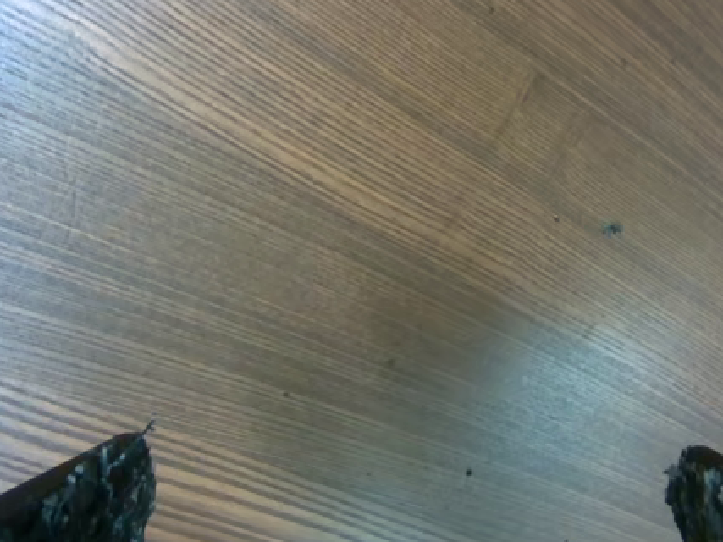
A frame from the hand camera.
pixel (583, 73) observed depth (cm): 25.5
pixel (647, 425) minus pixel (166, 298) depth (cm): 7.9
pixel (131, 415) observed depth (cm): 23.9
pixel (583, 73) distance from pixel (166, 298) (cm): 21.5
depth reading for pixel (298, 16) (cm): 22.2
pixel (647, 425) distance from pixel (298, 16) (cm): 29.0
